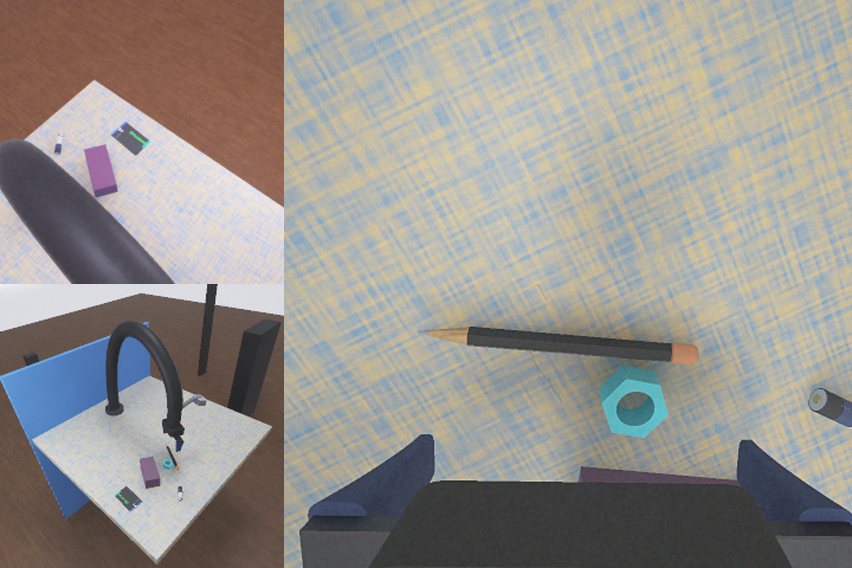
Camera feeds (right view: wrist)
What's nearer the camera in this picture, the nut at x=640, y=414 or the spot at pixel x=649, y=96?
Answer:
The spot at pixel x=649, y=96.
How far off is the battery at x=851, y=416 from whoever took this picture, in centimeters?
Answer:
23 centimeters.
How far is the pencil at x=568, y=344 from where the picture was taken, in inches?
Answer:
9 inches.
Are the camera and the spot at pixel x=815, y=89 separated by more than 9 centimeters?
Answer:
Yes.
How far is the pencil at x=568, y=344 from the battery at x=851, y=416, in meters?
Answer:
0.17 meters.
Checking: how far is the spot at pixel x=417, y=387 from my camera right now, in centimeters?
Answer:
24 centimeters.
